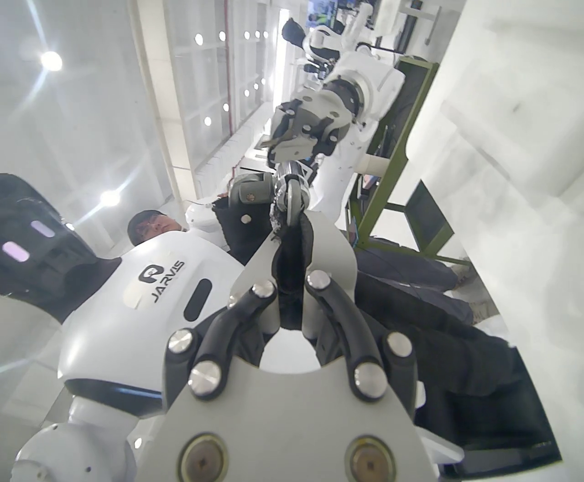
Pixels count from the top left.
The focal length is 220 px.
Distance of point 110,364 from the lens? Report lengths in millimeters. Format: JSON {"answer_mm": 258}
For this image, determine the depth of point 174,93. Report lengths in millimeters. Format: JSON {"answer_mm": 4075}
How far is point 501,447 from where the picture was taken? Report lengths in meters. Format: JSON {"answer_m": 0.521}
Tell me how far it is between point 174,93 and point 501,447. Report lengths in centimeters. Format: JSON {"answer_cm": 559.6}
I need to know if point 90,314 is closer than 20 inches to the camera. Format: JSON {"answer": true}
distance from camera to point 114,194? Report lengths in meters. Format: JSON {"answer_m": 3.957}
